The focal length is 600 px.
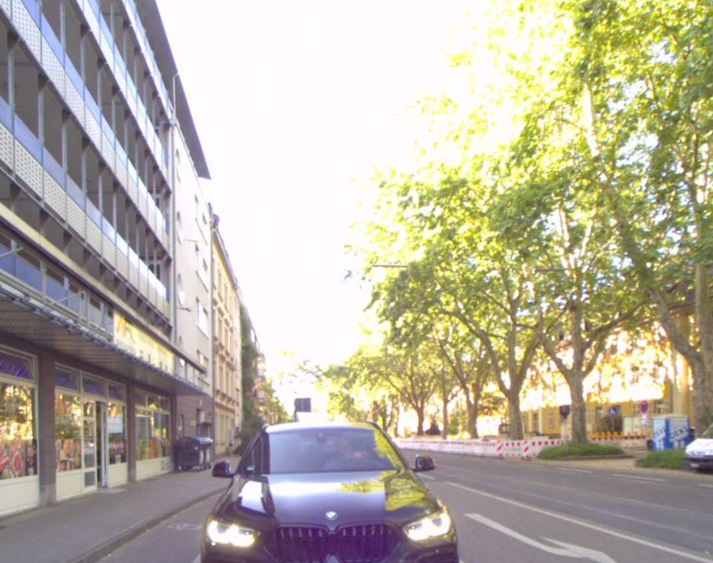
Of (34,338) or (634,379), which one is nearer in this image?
(34,338)

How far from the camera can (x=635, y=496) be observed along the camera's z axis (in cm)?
1402

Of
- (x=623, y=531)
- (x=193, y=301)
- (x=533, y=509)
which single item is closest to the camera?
(x=623, y=531)

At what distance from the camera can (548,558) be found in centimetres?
724

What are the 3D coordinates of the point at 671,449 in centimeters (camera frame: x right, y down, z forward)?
(1495, 798, 2837)

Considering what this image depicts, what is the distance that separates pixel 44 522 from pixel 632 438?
3954 cm

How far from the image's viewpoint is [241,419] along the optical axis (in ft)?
175

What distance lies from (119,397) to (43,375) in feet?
20.2

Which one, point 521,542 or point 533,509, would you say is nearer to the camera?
point 521,542

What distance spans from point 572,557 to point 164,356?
498 inches

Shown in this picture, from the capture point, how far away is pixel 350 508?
4350 mm

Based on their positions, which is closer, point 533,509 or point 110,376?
point 533,509

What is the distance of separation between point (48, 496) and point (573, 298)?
28.6 m

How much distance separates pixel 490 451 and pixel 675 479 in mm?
20820

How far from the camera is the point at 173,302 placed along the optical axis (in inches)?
979

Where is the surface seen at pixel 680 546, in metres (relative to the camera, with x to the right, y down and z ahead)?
(4.49, 3.64, 7.95)

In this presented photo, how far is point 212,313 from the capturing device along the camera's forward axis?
36763 mm

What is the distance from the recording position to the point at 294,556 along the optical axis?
4.03 m

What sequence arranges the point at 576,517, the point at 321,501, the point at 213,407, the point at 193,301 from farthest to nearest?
the point at 213,407 → the point at 193,301 → the point at 576,517 → the point at 321,501

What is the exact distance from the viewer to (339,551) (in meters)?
3.70

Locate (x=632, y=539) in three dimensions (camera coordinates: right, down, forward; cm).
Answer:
(411, 380, 852)

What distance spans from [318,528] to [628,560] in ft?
17.6

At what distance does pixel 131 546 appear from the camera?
27.7 ft
